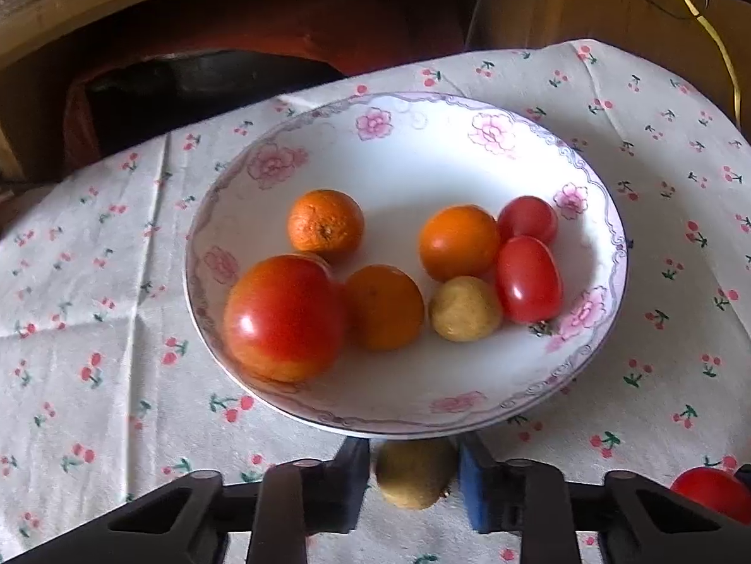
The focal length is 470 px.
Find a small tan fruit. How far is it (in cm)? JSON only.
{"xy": [467, 309], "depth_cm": 17.0}
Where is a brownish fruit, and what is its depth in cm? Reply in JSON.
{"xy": [415, 472], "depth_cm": 14.3}
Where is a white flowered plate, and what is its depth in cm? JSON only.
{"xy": [417, 147], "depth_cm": 23.7}
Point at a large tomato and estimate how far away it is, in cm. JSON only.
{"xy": [285, 318], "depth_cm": 14.2}
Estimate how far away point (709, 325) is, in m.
0.199
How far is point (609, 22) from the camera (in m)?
0.272
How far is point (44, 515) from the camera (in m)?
0.148
